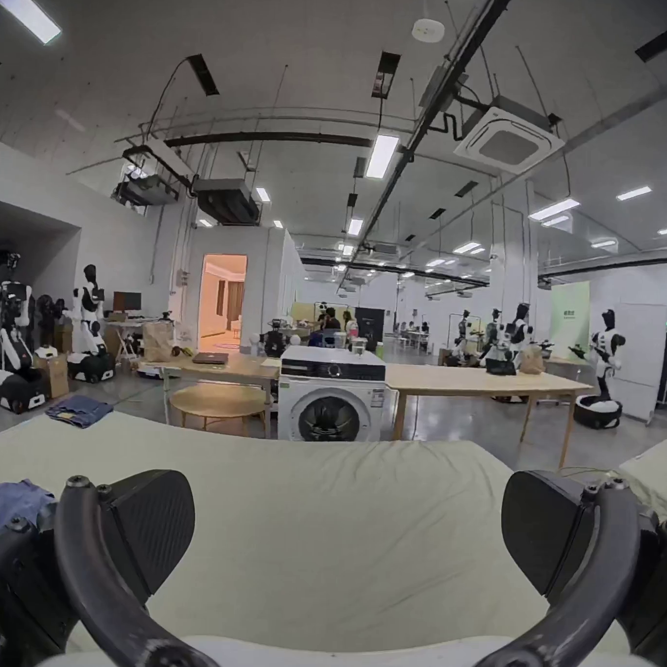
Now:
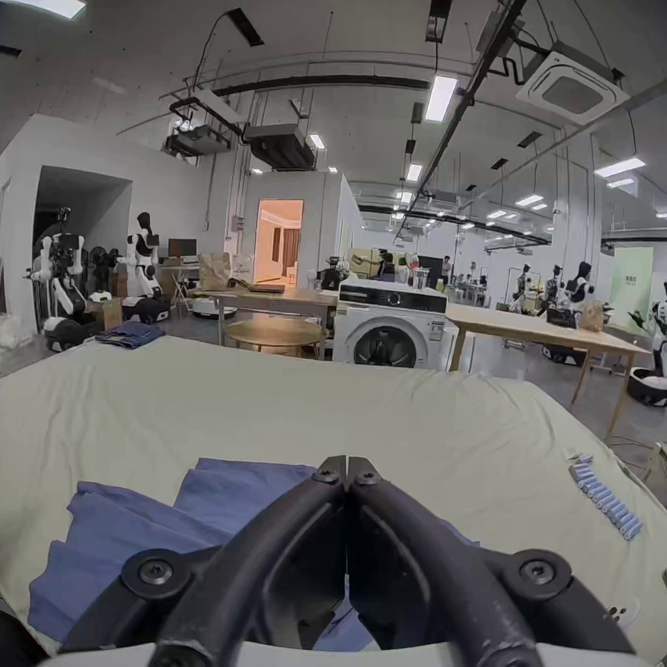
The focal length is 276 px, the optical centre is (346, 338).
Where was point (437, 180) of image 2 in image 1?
[378, 231]
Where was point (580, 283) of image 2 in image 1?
[519, 325]
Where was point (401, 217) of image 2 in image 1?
[343, 269]
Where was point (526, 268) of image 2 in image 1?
[466, 313]
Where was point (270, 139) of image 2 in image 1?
[216, 193]
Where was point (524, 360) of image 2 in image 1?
[471, 404]
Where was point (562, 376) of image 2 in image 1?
[509, 415]
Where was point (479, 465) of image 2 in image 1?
[419, 539]
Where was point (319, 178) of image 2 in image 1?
[262, 234]
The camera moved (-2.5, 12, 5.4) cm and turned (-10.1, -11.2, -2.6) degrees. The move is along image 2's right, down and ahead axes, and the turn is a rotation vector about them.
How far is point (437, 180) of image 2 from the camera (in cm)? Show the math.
In image 1: (378, 231)
Lens distortion: too large to triangulate
Depth by eye ≈ 758.2 cm
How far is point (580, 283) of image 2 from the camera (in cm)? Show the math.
In image 1: (519, 325)
Lens distortion: too large to triangulate
Depth by eye ≈ 297.1 cm
